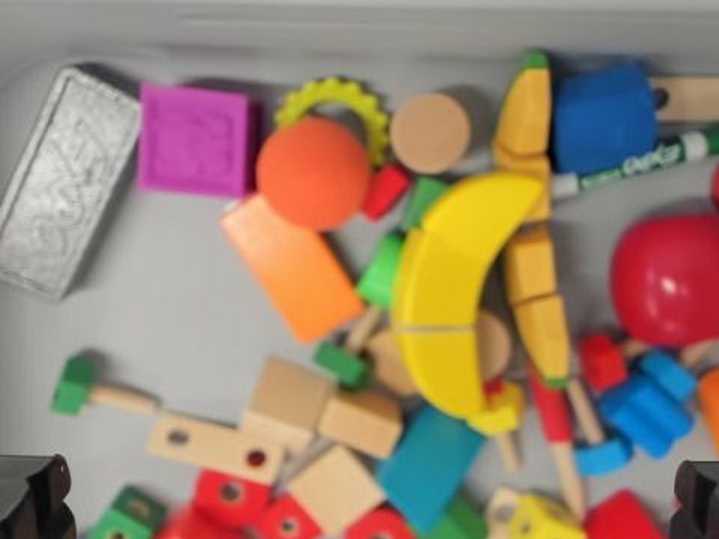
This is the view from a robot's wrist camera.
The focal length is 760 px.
The z-distance from the camera to the surface at (77, 183) is 43.5 centimetres.
The distance from the camera to the surface at (541, 403) is 46.2 centimetres.
Along the camera's viewing axis, the surface at (436, 105) is 40.5 centimetres out.
Taking depth into account, the surface at (541, 403) and the surface at (544, 63) are 20.3 centimetres apart.
The 3D distance between the surface at (18, 54) and the surface at (587, 187) comes to 32.1 centimetres.
As far as I can tell, the surface at (544, 63) is 39.5 centimetres from the camera.
The estimated distance from the surface at (171, 57) to the surface at (77, 183) is 8.8 centimetres.
The distance between the camera and the surface at (18, 54) comes out to 41.7 centimetres.
